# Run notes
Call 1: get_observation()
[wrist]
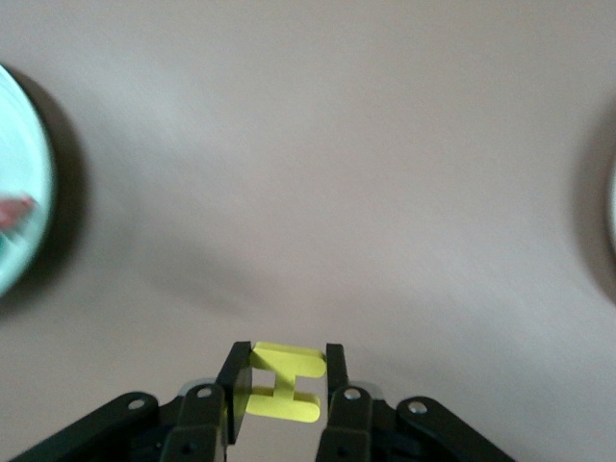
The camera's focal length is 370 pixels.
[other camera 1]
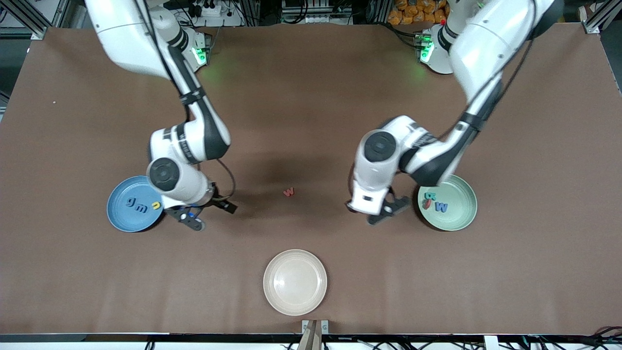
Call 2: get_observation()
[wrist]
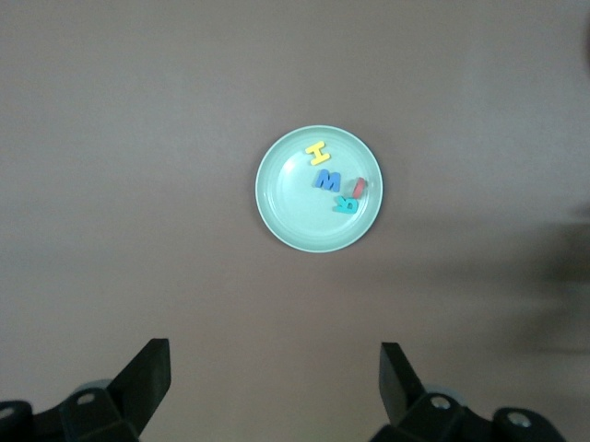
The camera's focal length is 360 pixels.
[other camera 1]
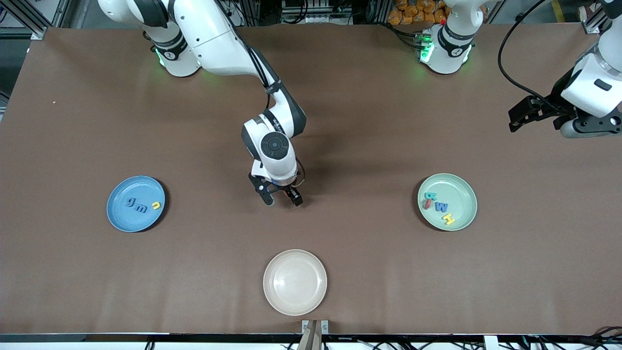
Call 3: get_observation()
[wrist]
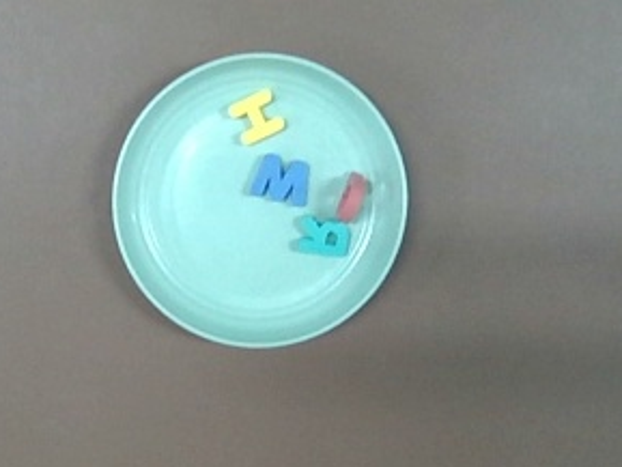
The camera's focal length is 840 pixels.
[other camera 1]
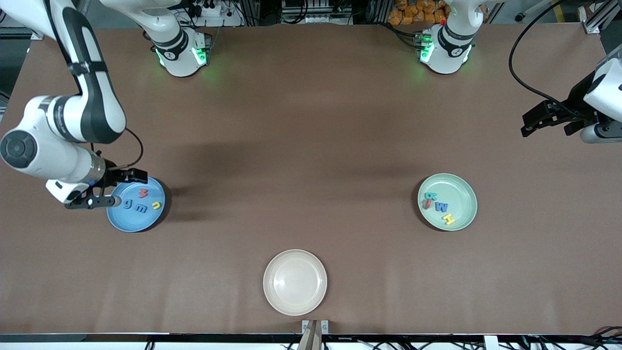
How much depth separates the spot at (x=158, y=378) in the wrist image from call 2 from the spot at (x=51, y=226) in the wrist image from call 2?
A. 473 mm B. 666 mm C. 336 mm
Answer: A. 473 mm
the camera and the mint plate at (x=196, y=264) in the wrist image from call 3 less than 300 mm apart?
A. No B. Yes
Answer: A. No
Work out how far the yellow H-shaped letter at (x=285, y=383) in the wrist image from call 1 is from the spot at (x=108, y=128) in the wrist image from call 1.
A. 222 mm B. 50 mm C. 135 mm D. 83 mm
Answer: A. 222 mm
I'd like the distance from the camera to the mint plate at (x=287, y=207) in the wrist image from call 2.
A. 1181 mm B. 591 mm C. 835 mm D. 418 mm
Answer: B. 591 mm
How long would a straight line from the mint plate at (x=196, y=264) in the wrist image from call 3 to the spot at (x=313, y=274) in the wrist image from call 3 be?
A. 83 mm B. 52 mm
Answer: A. 83 mm
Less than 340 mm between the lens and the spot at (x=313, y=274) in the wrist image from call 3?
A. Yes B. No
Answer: B. No
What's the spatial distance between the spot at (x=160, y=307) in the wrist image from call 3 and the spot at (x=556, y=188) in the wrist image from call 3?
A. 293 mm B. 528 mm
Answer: A. 293 mm
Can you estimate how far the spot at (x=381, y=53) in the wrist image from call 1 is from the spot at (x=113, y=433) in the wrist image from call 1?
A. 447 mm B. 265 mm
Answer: B. 265 mm
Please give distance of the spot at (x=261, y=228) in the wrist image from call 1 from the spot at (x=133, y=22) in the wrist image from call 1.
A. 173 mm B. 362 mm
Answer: A. 173 mm
